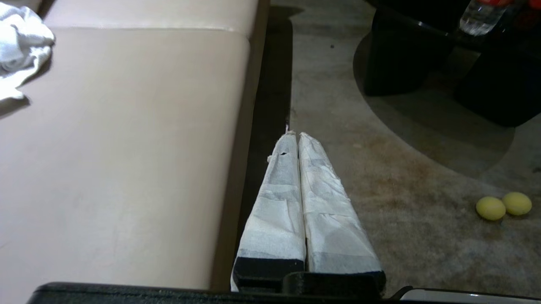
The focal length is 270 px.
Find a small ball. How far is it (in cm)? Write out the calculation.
Pixel: (517, 203)
Opposite edges: (512, 192), (522, 214)
Size in pixels = √((522 - 512)² + (214 - 192)²) = 24 px
Real size ≈ 6.5 cm
Distance from the camera = focal length × real size / size in pixels = 270 × 6.5 / 24 = 73.1 cm
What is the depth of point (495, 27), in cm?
60.8
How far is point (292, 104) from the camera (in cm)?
108.2
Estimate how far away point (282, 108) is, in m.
1.066
